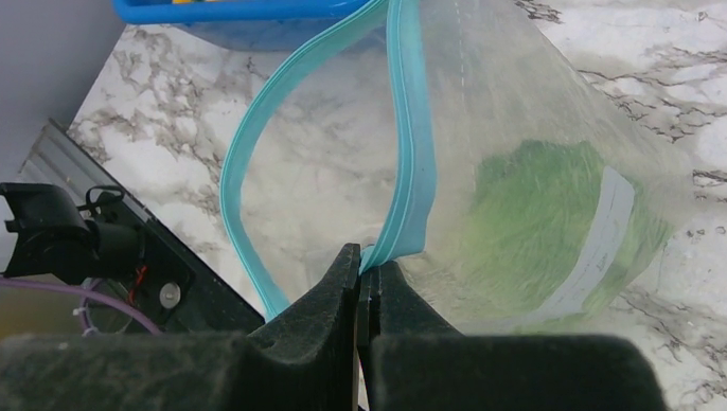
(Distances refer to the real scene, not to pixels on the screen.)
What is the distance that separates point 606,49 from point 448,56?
0.264m

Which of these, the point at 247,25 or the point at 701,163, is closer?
the point at 701,163

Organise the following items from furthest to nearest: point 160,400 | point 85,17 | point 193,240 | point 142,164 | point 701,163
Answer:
point 85,17
point 142,164
point 193,240
point 701,163
point 160,400

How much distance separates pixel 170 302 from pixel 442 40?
0.456 metres

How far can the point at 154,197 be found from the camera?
1.862ft

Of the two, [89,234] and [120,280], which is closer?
[89,234]

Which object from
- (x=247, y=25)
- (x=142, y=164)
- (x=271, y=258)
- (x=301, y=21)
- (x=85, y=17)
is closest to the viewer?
(x=301, y=21)

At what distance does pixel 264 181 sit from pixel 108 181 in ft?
0.828

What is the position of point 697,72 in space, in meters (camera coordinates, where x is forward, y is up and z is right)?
(0.329, 0.101, 0.253)

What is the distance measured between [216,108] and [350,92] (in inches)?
6.97

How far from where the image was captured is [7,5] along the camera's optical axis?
589 mm

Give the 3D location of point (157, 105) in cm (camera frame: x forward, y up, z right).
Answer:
(59.7, 12.8, -26.3)

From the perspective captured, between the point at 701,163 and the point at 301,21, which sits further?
the point at 301,21

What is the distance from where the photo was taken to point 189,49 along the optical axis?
58.9 cm

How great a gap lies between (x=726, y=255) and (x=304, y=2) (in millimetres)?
353

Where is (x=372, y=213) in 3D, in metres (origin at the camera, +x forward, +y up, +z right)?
(0.433, -0.007, 0.009)

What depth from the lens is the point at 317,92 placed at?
487 millimetres

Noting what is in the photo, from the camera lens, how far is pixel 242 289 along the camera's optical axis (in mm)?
484

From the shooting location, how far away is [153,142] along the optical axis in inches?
23.09

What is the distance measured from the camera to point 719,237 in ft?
1.007

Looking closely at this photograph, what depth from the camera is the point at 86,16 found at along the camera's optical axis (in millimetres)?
658

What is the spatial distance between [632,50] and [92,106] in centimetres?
66.9

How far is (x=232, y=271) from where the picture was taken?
494mm
